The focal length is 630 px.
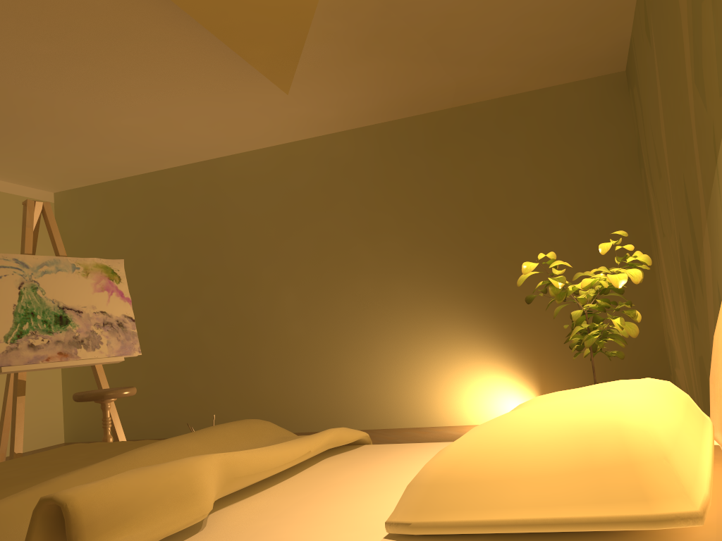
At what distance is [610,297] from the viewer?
14.2ft

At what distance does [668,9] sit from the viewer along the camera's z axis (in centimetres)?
257

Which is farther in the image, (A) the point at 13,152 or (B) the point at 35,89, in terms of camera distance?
(A) the point at 13,152

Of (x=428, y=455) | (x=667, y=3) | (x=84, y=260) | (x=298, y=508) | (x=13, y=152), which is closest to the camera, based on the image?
(x=298, y=508)

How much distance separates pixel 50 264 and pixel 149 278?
157 centimetres

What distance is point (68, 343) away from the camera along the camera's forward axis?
399cm

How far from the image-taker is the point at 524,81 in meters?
4.42

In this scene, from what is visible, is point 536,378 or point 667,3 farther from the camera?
point 536,378

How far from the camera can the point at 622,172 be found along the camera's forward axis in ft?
14.3

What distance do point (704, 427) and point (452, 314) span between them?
135 inches

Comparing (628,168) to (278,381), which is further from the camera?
(278,381)

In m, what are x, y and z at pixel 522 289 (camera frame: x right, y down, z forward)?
(1.17, 0.14, 4.54)

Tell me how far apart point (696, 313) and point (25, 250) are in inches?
153

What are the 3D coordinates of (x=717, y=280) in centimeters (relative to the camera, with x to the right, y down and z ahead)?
(132, 4, 232)

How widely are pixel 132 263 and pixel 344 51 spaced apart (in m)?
3.11

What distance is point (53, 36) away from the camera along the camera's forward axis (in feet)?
10.6

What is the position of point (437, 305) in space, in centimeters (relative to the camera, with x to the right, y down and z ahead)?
(58, 26, 474)

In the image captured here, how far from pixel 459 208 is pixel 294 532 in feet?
12.7

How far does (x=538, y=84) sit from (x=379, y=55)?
4.45ft

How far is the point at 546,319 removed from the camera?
176 inches

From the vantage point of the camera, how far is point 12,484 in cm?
160

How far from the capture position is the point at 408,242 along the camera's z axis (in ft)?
15.9

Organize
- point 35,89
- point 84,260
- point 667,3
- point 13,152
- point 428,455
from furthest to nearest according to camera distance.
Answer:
1. point 13,152
2. point 84,260
3. point 35,89
4. point 667,3
5. point 428,455
